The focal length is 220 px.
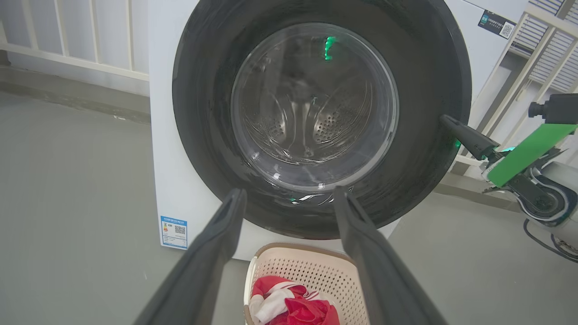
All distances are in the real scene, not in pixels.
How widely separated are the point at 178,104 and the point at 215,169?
0.14 meters

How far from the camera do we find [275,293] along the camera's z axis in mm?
521

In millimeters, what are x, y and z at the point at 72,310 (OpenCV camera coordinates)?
(-493, 306, 458)

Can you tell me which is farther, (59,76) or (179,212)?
(59,76)

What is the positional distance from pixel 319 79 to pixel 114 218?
29.83 inches

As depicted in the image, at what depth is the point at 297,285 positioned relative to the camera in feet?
1.91

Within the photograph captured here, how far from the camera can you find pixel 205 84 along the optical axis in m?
0.39

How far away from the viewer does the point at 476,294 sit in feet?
2.60

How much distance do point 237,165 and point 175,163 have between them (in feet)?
0.49

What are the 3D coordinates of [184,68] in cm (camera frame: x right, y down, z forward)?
(-18.0, -18.0, 36.5)

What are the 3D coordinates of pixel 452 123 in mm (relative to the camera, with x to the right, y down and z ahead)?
(257, -82, 344)

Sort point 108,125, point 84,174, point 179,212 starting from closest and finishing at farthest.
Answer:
point 179,212 < point 84,174 < point 108,125

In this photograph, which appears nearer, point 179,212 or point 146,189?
point 179,212

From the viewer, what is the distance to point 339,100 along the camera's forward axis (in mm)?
445

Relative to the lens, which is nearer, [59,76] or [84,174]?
[84,174]

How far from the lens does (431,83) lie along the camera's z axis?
362 millimetres

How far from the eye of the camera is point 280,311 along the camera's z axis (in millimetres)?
480

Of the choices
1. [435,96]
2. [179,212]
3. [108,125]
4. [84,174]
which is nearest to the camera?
[435,96]

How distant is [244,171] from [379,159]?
286 millimetres

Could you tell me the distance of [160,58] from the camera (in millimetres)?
387

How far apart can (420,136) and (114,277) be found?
0.79 meters

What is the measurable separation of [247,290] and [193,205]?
0.815ft

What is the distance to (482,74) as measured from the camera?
0.39m
